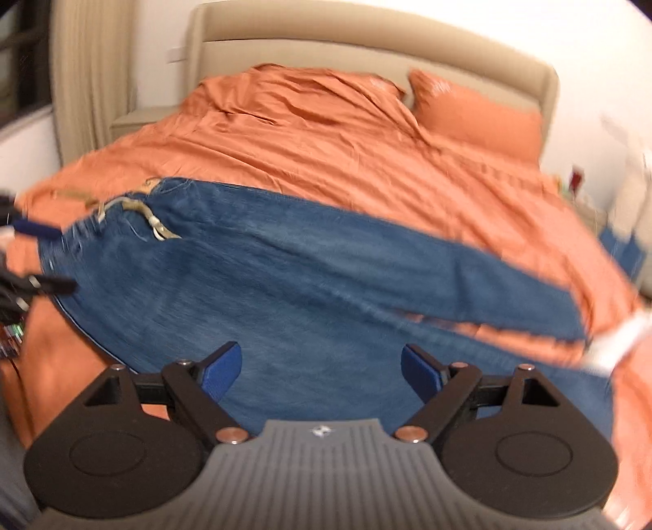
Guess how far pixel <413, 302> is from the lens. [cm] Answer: 43.3 cm
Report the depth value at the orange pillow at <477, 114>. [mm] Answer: 1082 mm
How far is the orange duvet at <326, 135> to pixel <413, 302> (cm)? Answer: 74.1 cm
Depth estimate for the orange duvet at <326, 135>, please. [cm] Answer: 95.4 cm
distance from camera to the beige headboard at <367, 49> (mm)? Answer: 1174 mm
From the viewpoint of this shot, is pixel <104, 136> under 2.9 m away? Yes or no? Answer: yes
